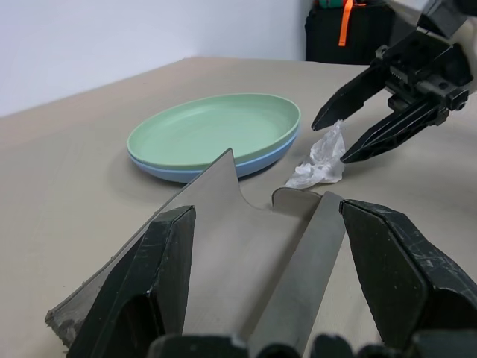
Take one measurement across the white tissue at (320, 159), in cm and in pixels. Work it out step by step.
Actual size ≈ 3.3 cm
Edges: (310, 151), (341, 174)
Size in pixels = sqrt((341 - 310)^2 + (174 - 151)^2) = 39 px
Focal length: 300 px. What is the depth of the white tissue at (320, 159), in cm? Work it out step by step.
Distance = focal length * actual size / size in pixels = 300 * 3.3 / 39 = 25.4 cm
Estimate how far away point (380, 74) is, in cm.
24.6
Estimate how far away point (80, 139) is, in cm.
39.7
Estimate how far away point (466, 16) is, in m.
0.183
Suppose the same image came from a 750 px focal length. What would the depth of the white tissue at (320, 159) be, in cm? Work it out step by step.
Distance = focal length * actual size / size in pixels = 750 * 3.3 / 39 = 63.5 cm
